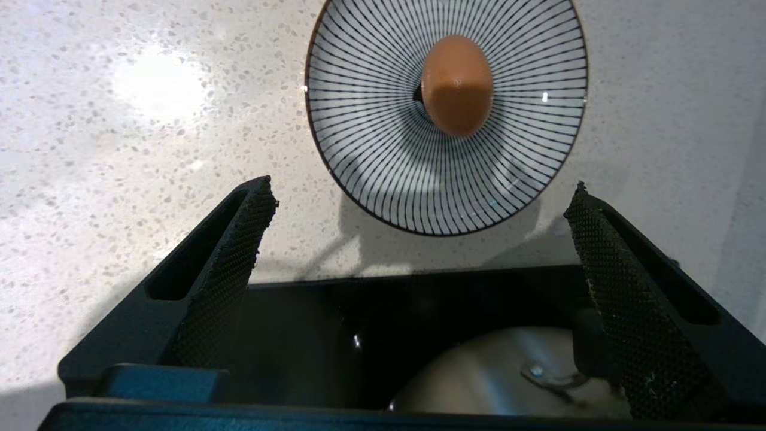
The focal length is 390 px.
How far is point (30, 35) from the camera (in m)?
0.202
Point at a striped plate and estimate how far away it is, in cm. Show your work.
Position in the image: (371, 155)
Edges: (308, 118), (581, 118)
Span in the image = 581 - 308 = 273 px
True span: about 17.2 cm
Depth = focal length * true span / span in the image = 390 * 17.2 / 273 = 24.6 cm
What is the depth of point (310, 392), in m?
0.272
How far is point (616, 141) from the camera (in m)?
0.273
